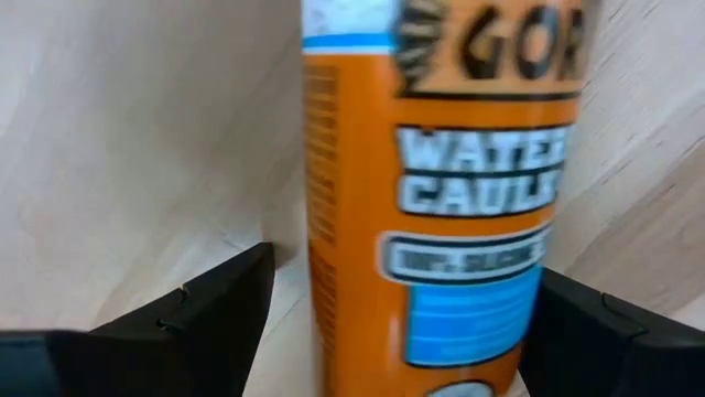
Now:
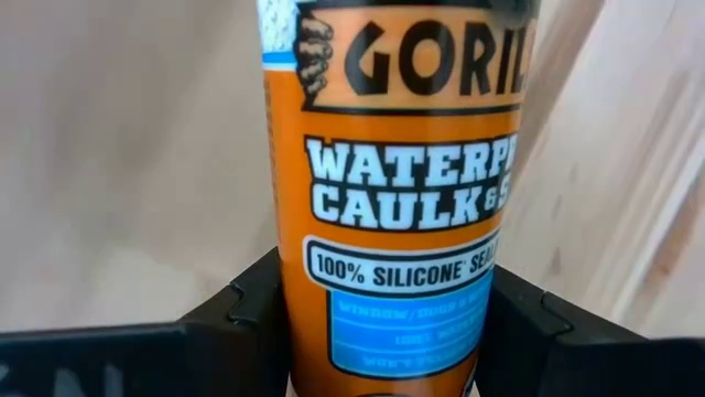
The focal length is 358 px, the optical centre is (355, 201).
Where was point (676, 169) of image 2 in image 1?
out of view
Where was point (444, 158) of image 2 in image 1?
moved
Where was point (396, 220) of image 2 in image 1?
moved
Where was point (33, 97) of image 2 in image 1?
out of view
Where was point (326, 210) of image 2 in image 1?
moved
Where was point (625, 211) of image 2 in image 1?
out of view
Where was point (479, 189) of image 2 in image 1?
moved
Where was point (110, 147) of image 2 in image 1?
out of view
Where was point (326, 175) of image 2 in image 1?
moved
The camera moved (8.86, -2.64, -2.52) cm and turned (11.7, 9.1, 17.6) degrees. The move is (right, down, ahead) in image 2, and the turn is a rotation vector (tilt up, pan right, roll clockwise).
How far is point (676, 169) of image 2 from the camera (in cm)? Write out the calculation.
In image 1: out of view, so can't triangulate
Estimated depth: about 16.2 cm
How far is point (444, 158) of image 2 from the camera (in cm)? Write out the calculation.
In image 1: it moved, so can't triangulate
Estimated depth: about 5.3 cm
